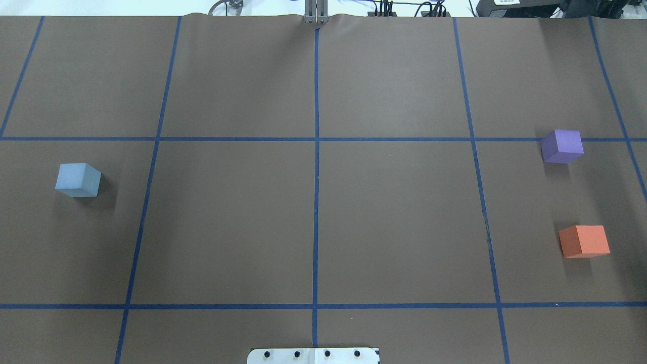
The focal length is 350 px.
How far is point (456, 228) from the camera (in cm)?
82.3
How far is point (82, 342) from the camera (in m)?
0.726
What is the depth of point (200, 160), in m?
0.877
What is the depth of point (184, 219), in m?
0.822
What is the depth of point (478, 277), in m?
0.786
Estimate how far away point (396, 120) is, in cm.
92.6
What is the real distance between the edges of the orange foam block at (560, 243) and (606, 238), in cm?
8.4
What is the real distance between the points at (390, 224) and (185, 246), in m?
0.471
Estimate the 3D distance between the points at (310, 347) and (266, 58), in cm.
74.3
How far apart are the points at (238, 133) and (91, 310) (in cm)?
50.7
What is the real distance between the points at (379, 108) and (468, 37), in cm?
36.5
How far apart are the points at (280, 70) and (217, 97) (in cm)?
18.9
